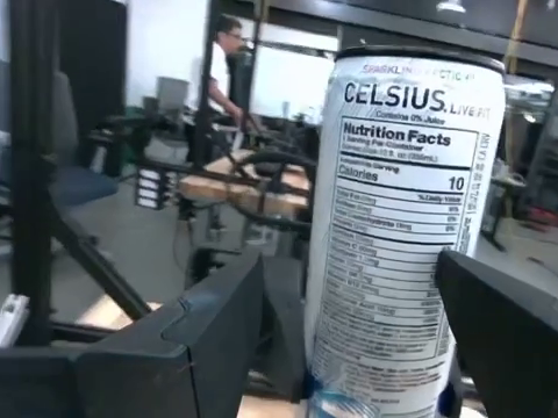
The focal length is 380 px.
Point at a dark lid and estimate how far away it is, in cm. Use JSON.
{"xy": [370, 50], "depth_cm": 10.5}
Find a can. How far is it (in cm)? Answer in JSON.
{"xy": [416, 98], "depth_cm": 10.1}
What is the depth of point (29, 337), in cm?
50.7
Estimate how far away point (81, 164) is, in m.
2.40
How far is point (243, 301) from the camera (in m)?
0.08
